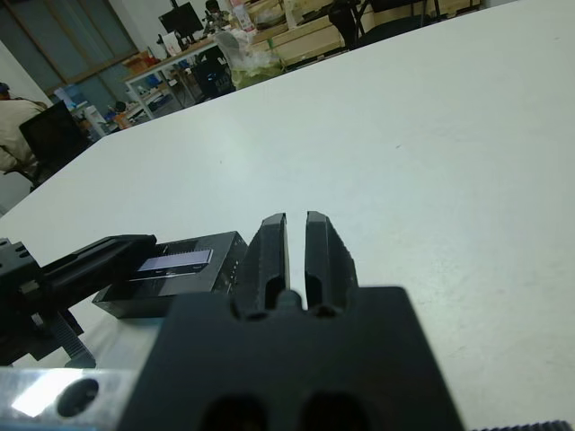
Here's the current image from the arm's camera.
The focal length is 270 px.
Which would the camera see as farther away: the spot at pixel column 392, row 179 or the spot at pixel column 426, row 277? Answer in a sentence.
It's the spot at pixel column 392, row 179.
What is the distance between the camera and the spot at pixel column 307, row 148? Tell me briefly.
Looks like 0.32 m.
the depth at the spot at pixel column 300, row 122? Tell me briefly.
Somewhere near 0.38 m.
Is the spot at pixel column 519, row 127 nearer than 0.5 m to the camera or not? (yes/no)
yes
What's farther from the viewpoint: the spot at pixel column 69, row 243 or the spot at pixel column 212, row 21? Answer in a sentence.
The spot at pixel column 212, row 21, it's more distant.
